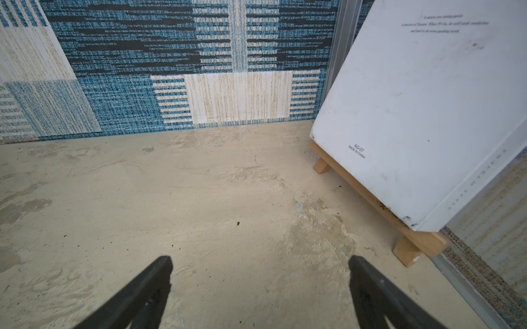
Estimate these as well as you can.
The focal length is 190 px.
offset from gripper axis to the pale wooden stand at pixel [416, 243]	right by 15cm, down by 6cm
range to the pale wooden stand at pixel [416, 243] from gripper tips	17cm
